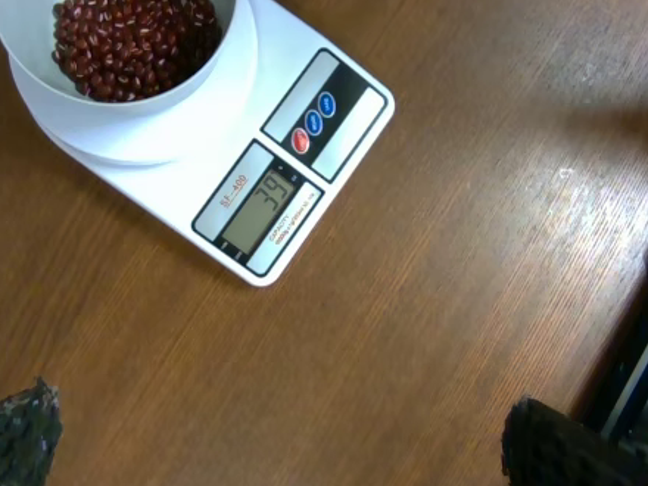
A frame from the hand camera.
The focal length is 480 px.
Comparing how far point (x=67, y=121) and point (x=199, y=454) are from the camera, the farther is point (x=199, y=454).
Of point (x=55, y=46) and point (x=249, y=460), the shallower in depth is point (x=55, y=46).
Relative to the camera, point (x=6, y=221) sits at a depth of 11.5 inches.
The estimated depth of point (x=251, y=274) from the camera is 11.6 inches.
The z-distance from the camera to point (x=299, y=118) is 11.9 inches.
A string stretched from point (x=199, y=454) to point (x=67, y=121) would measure 8.5 inches.
